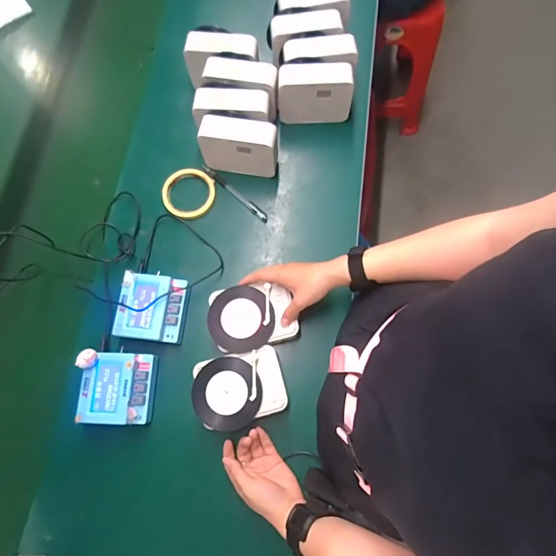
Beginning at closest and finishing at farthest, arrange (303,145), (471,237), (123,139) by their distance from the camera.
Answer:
(471,237), (303,145), (123,139)

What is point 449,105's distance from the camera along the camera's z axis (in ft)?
5.43

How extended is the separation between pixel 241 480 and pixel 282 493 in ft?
0.19

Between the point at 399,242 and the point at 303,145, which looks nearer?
the point at 399,242

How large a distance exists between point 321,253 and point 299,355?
0.595 ft

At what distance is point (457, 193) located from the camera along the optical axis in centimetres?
162.2

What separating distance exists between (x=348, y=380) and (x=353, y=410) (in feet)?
0.11

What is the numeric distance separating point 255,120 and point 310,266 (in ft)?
0.84

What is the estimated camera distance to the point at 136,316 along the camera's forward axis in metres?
0.58

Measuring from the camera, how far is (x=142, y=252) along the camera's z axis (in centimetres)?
64.2

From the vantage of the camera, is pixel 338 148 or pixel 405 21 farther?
pixel 405 21

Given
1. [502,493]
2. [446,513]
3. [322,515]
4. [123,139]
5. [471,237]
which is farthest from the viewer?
[123,139]

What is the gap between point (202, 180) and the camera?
67.2cm

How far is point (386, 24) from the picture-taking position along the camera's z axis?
109.1 cm

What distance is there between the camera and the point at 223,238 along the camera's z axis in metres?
0.65

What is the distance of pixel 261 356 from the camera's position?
1.829 ft

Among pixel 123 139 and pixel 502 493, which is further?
pixel 123 139

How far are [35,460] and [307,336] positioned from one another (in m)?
0.65

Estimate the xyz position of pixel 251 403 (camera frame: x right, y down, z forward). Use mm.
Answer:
(-37, 178, 530)

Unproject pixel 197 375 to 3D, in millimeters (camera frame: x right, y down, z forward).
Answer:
(-119, 144, 551)

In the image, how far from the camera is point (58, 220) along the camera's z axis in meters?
0.80

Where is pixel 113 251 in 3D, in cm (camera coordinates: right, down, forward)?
(-28.3, -4.6, 64.0)

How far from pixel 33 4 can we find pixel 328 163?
753 mm
